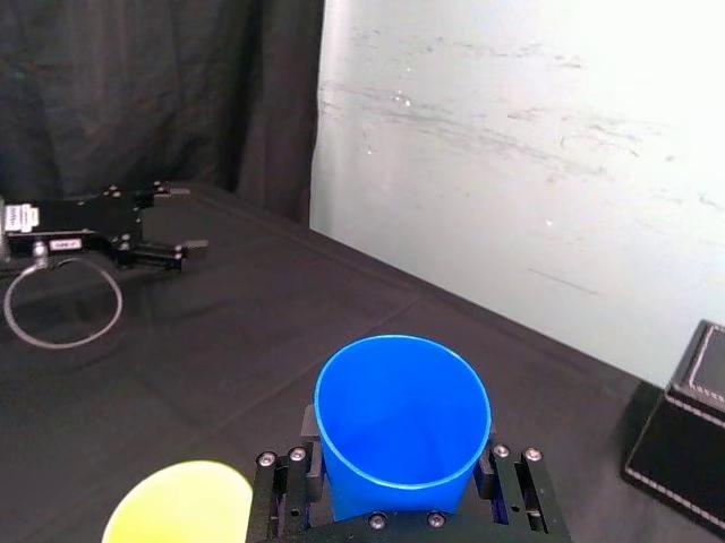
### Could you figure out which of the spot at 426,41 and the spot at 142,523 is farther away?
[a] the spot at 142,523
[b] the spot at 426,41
[b] the spot at 426,41

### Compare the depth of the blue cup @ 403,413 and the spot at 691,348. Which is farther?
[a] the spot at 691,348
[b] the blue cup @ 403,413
[a] the spot at 691,348

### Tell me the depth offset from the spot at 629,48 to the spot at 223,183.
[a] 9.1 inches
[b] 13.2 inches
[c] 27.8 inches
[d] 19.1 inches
[b] 13.2 inches

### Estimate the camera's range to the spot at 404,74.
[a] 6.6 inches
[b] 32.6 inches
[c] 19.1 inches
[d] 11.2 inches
[b] 32.6 inches

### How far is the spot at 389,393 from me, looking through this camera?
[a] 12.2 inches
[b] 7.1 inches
[b] 7.1 inches

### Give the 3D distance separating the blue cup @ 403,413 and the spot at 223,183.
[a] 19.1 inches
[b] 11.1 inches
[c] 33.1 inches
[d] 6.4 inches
[c] 33.1 inches

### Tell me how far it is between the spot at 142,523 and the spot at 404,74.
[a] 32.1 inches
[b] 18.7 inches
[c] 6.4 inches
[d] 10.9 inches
[a] 32.1 inches

